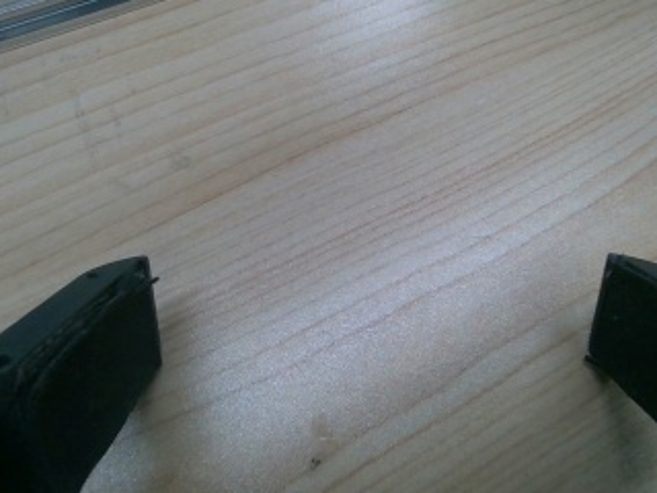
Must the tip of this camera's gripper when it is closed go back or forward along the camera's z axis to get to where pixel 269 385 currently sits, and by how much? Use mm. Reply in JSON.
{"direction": "back", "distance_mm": 19}

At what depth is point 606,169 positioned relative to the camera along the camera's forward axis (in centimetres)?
11.7

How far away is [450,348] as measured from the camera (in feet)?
0.320

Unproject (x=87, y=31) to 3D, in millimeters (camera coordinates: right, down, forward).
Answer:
(-78, -69, 142)

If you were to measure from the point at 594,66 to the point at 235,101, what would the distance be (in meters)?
0.108

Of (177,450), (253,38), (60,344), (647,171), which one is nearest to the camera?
(60,344)

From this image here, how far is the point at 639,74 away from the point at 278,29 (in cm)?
11.1

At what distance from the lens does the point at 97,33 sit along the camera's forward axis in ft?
0.466

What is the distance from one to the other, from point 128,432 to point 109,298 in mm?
35

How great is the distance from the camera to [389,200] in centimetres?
11.4

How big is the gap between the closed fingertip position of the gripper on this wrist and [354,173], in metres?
0.027

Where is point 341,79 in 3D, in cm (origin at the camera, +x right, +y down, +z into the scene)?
(0.4, -5.0, 13.3)

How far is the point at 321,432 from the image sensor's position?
9.0 cm

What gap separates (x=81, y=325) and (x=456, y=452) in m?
0.072

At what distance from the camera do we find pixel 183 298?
0.103 m

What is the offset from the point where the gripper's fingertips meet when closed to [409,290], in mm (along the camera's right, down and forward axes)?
(10, 3, -10)

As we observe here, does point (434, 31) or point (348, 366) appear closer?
point (348, 366)

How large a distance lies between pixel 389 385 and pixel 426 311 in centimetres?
1.9

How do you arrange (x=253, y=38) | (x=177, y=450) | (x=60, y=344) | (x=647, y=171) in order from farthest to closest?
1. (x=253, y=38)
2. (x=647, y=171)
3. (x=177, y=450)
4. (x=60, y=344)

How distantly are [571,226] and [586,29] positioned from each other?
7.5cm

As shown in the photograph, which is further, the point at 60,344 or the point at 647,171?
the point at 647,171

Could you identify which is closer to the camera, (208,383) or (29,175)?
(208,383)

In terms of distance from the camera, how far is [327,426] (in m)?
0.091

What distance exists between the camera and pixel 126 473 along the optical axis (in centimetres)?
8.7

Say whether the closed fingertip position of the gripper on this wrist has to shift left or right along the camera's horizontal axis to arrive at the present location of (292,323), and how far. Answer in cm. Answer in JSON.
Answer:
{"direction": "left", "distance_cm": 1.7}

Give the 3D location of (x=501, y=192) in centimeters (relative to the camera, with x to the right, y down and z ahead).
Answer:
(4.5, -1.4, 11.5)

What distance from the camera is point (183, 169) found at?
11.9 cm
